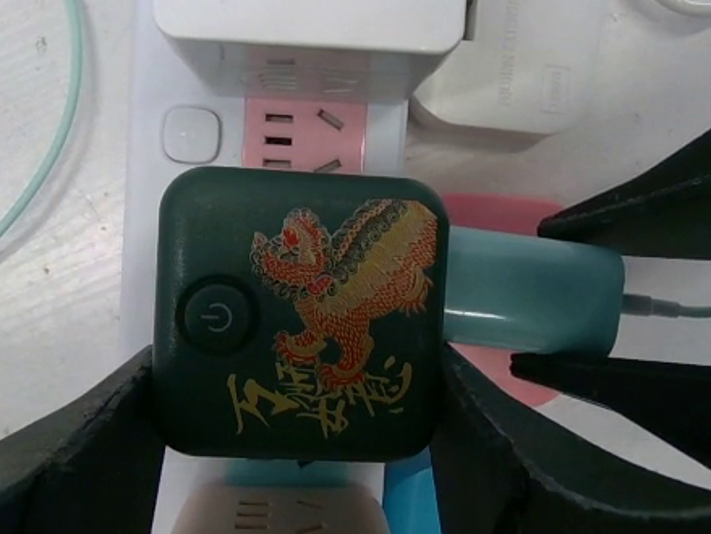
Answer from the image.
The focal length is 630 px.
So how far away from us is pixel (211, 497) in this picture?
It's roughly 16.1 centimeters from the lens.
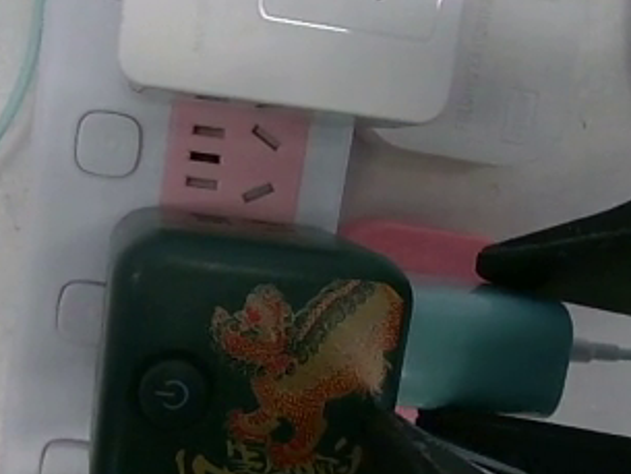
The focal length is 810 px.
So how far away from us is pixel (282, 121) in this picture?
It's roughly 19.9 centimeters from the lens.
